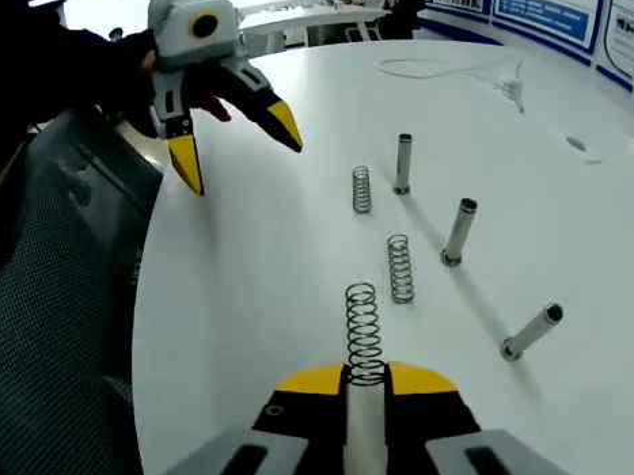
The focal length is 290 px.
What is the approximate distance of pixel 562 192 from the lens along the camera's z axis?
0.228 m

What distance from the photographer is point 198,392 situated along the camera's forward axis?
15.8 centimetres

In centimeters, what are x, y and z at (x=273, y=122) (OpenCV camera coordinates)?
(-3.9, -9.5, 22.4)

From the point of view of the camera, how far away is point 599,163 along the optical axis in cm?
25.4

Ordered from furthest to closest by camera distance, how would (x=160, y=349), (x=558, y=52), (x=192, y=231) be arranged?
(x=558, y=52) → (x=192, y=231) → (x=160, y=349)

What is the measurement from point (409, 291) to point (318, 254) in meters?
0.074

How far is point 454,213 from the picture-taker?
22.9 centimetres

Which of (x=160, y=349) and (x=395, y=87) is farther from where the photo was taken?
(x=395, y=87)

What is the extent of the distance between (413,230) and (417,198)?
39 millimetres

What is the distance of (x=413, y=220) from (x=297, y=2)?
450.9cm

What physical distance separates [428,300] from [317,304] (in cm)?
7.6

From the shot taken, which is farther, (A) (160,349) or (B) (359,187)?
(B) (359,187)

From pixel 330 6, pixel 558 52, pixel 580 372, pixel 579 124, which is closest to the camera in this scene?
pixel 580 372

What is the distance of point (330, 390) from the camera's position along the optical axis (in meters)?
0.082

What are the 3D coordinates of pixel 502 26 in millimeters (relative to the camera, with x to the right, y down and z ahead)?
(1600, -1971, 1666)

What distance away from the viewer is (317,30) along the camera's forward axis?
240.4 cm

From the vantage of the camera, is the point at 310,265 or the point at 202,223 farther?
the point at 202,223

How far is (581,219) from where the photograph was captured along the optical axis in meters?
0.199

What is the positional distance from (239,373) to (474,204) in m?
0.184

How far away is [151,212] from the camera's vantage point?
1.023ft

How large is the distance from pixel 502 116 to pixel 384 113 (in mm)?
192

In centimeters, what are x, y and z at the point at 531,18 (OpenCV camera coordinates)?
(164.7, -183.2, 130.6)

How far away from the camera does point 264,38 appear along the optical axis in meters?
1.994
